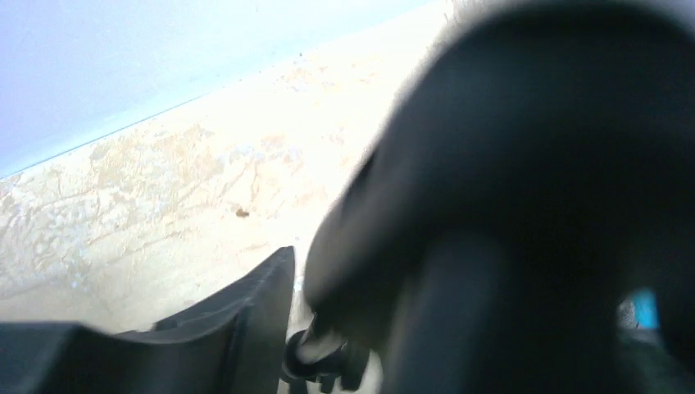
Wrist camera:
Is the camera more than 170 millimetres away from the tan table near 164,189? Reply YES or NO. YES
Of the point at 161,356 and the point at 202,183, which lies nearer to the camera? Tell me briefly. Going with the point at 161,356.
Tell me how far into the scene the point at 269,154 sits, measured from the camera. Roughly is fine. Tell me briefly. Estimated at 369 millimetres.
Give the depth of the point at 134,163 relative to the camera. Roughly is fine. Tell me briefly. About 340 millimetres.
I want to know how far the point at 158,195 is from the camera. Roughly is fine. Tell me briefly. Looks like 332 millimetres.
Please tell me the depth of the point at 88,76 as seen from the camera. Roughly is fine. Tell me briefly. 300 millimetres, roughly.
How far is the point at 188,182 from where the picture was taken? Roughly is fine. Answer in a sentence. It's 342 millimetres away.
